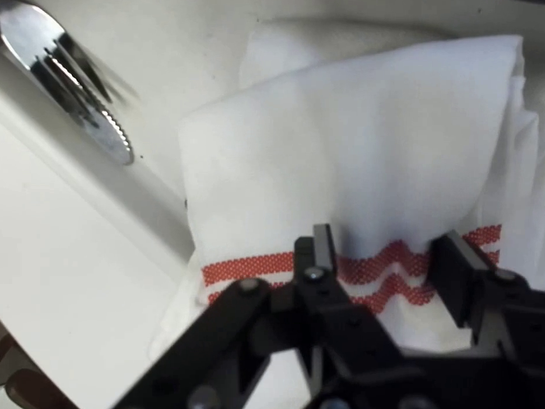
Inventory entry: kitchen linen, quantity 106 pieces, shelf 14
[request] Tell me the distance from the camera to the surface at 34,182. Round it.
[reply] 24 cm
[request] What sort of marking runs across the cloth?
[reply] Red stripes run across the white cloth.
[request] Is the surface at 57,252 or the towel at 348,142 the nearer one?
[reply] the towel at 348,142
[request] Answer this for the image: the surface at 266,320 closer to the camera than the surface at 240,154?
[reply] yes
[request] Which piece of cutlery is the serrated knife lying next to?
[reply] The fork
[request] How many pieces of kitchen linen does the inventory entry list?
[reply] The entry lists 106 pieces of kitchen linen.
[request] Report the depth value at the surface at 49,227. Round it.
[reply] 25 cm
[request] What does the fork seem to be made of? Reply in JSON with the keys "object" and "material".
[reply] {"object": "fork", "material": "metal"}
